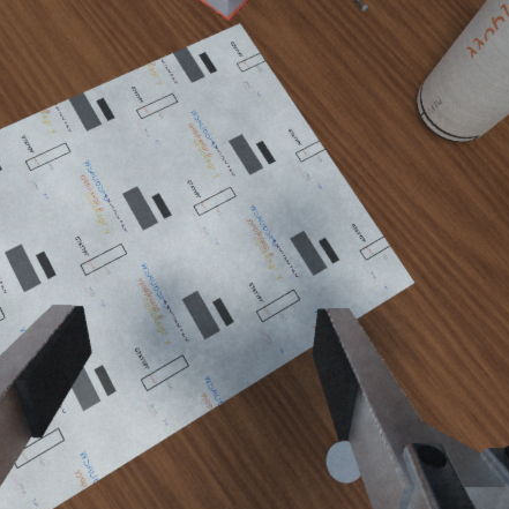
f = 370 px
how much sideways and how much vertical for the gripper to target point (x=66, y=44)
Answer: Roughly 10.0 cm left and 10.3 cm up.
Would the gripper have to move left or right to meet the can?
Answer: My answer: right.
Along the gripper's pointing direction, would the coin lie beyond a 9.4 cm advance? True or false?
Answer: False.
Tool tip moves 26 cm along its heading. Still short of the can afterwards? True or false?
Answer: False.
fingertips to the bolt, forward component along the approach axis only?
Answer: I'd say 21.5 cm.
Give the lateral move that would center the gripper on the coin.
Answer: Looks like 6.8 cm right.
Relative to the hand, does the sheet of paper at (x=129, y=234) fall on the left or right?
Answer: Left, judging by the image.
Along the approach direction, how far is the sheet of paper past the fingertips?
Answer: That'd be 10.9 cm.
